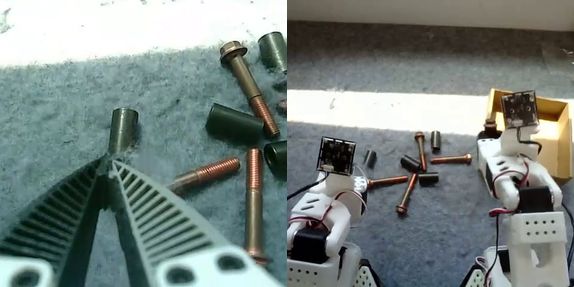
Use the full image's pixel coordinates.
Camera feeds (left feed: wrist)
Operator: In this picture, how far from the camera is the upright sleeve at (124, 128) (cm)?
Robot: ~21.5 cm.
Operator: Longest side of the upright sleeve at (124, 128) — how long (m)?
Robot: ~0.030 m.
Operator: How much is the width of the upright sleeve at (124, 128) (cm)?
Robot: ~1.8 cm.
